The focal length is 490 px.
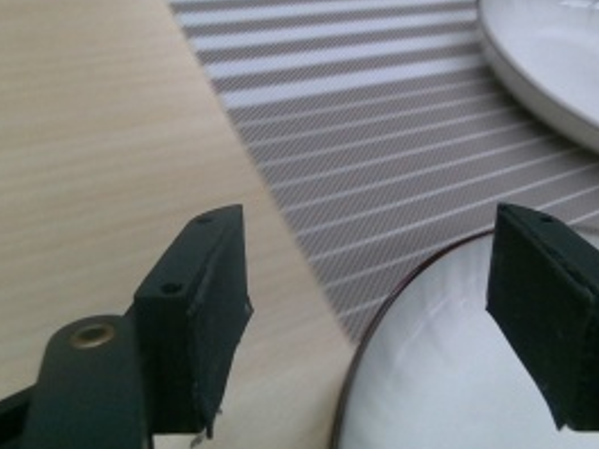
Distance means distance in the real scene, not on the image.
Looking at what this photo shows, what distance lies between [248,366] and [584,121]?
19.3 centimetres

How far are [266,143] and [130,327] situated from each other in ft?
0.549

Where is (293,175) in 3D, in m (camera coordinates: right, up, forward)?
(-0.002, 0.022, 0.220)

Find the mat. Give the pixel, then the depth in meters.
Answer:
(420,128), 0.254 meters

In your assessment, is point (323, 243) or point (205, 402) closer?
point (205, 402)

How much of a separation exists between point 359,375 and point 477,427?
0.172 feet

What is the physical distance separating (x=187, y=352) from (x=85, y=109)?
18.2 cm

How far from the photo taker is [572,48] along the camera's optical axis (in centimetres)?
32.2

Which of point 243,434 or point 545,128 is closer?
point 243,434

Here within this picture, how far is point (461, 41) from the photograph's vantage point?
31.1 cm

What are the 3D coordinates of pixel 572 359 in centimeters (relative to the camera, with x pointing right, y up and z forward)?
(4.2, -2.1, 7.3)

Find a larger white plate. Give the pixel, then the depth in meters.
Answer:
(454, 391), 0.159 meters

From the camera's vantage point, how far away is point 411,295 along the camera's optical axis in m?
0.150

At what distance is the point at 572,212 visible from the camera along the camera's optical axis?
0.238m

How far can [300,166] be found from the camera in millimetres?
223

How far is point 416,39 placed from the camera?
11.90 inches

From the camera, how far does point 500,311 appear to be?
10.0 cm

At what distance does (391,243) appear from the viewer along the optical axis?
8.17 inches

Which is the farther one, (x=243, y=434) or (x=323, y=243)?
(x=323, y=243)
